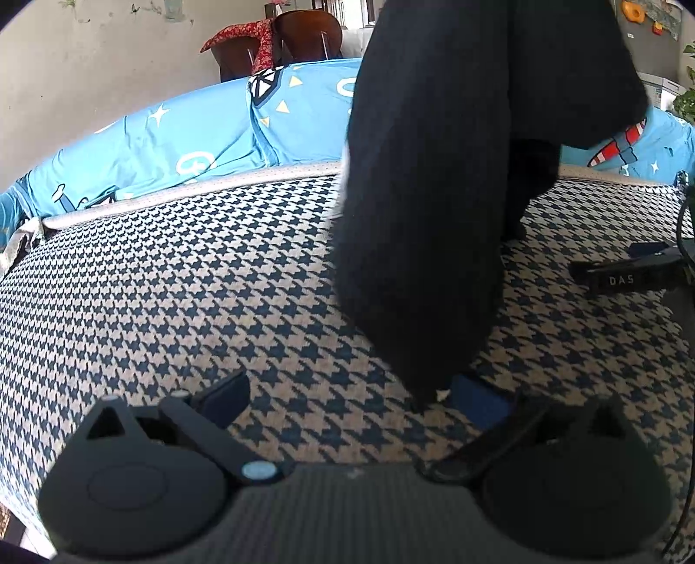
1. Does point column 242, row 49 appear closer to the camera than point column 569, row 358 in this picture?
no
2. which one is more distant point column 314, row 366 or point column 325, row 226
point column 325, row 226
3. How far is it from point column 242, row 49 over to point column 271, row 34?
about 8.9 in
4. Please determine whether point column 271, row 34 is closer to the camera than point column 330, row 314.
no
5. Give me the range from the camera to point column 124, row 379.
about 8.8 in
6. What's the 3D distance point column 314, row 366 to point column 330, row 314?
about 2.1 in
7. How far does point column 569, row 358 sit from point column 325, row 226?
about 11.0 in
